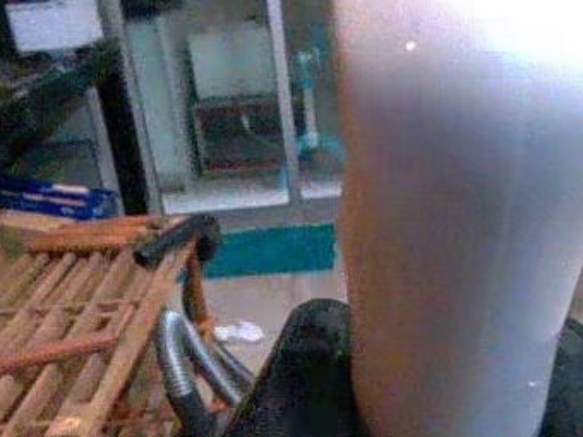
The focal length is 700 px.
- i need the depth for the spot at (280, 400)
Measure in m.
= 0.066
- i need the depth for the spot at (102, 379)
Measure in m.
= 0.734
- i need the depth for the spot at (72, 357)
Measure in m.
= 0.764
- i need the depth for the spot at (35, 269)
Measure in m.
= 1.020
